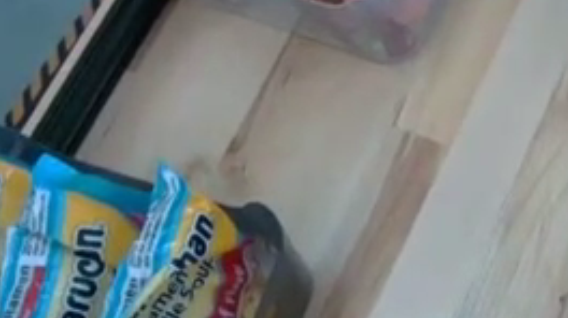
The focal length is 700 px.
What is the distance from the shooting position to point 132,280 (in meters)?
0.33

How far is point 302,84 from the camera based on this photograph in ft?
1.53

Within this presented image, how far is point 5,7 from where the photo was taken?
1736mm

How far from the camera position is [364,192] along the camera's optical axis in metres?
0.42

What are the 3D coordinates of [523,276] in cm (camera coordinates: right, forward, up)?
(13.5, 37.3, -6.5)

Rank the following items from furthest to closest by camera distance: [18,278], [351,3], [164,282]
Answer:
[351,3]
[18,278]
[164,282]

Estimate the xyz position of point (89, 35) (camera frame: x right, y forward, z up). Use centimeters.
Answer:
(-12.6, 51.9, 8.1)

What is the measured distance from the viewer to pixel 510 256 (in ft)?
1.25

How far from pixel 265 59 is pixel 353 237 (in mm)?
141

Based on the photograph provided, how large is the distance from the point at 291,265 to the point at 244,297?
4.6cm

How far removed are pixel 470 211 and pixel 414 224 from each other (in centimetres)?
3.4

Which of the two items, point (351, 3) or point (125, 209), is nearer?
point (125, 209)

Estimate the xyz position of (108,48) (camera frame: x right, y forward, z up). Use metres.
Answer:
(-0.110, 0.504, 0.071)

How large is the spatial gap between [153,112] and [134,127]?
16 mm

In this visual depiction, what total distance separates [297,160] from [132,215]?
119 mm

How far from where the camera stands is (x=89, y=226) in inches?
13.96

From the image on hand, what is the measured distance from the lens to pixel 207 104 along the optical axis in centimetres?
48.3

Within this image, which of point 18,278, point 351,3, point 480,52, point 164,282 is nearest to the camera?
point 164,282

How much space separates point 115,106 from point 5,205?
0.13 m

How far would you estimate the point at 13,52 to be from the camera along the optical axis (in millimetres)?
1678

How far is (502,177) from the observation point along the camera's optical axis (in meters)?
0.40

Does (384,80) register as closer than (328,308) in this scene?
No
